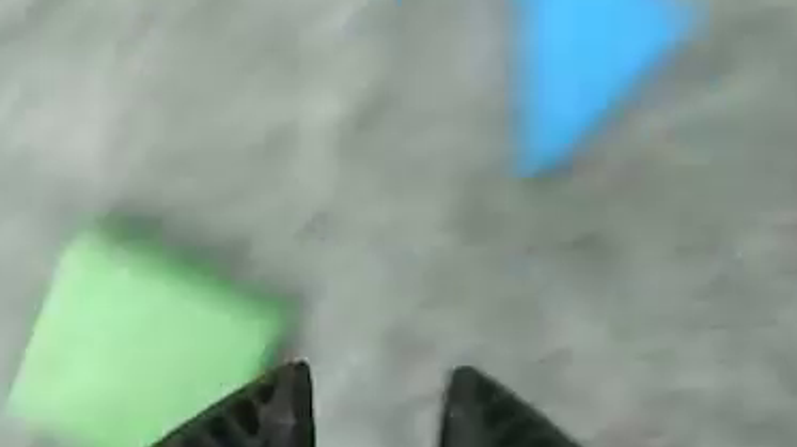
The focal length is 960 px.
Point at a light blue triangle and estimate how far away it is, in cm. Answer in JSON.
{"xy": [582, 11], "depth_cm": 14.9}
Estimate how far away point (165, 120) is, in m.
0.157
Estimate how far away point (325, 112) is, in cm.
15.7
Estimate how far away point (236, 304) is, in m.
0.156
